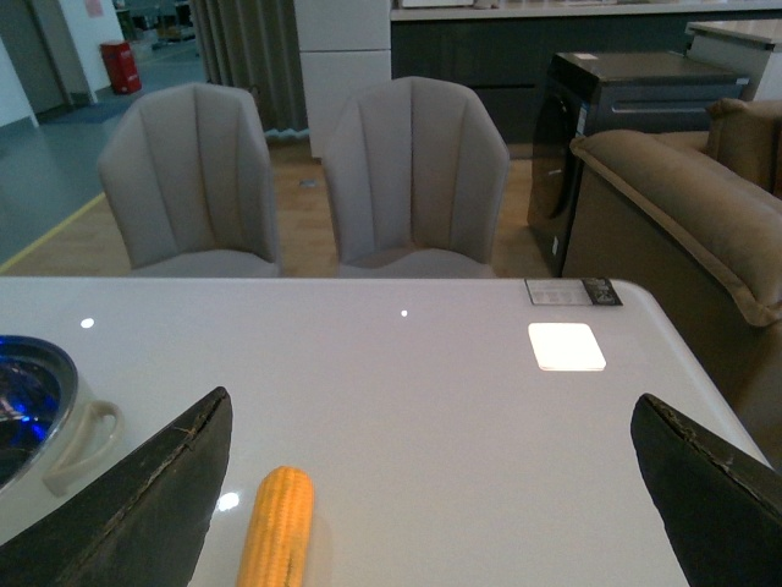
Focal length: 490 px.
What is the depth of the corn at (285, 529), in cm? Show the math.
Real size: about 4.8 cm
Edges: (249, 524), (310, 534)
Size in pixels = sqrt((310 - 249)^2 + (534 - 524)^2) = 62 px
Distance from the camera = focal length * real size / size in pixels = 490 * 4.8 / 62 = 37.9 cm
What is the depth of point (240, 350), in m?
0.667
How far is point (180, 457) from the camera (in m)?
0.079
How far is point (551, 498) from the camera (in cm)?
46.6
